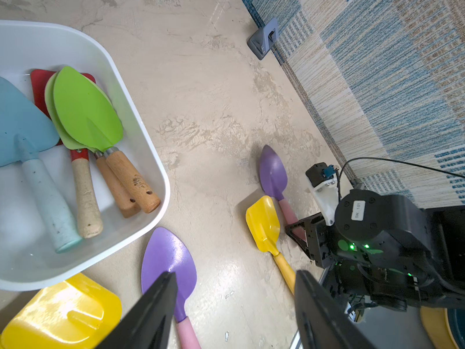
Prompt: Taking max over x of the image's centre point and the storage box located at (14, 261), which would be picked, the object or the centre? Return JSON.
Response: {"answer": "the centre"}

Prompt: To tow the storage box located at (14, 261) closer to the centre of the photo, which side of it should the rope be tied to, right or left? Return JSON.
Response: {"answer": "right"}

